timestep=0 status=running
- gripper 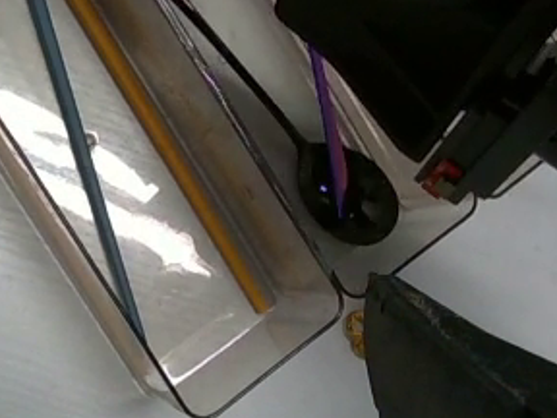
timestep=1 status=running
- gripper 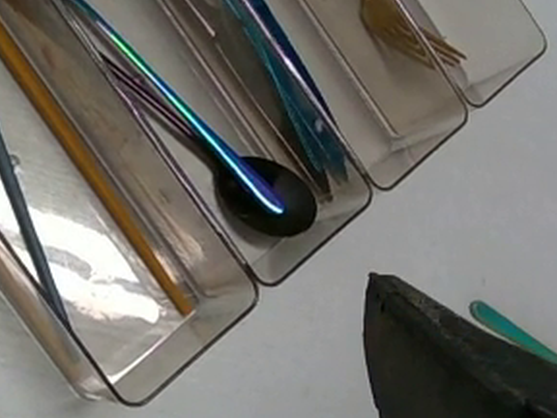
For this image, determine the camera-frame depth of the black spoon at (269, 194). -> 0.392 metres.
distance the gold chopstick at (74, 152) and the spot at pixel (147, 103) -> Around 0.047 metres.
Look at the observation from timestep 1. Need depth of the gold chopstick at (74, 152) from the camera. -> I'd say 0.356 metres.
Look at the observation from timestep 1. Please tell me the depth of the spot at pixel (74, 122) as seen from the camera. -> Estimated at 0.358 metres.
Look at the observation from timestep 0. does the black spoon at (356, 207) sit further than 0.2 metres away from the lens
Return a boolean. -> True
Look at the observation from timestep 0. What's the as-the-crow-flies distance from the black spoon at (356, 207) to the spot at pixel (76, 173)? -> It's about 0.129 metres.
